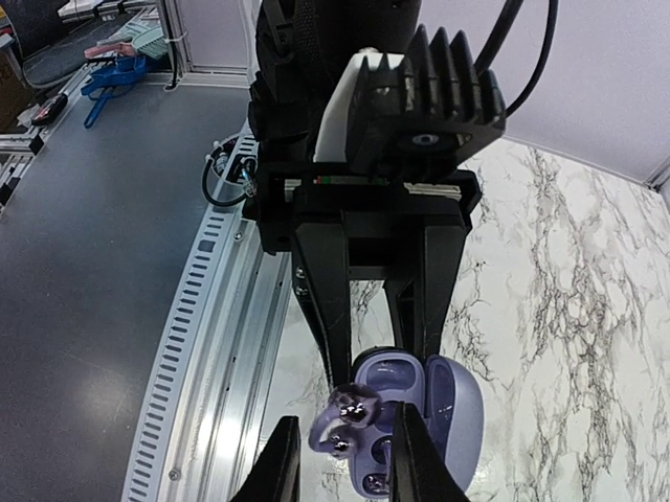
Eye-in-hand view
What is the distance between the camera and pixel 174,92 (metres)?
0.547 m

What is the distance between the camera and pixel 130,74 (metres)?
0.534 m

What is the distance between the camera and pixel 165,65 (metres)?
0.570 m

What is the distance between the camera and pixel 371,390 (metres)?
0.121 m

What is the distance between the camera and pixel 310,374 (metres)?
0.345 m

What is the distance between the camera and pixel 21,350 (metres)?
0.325 m

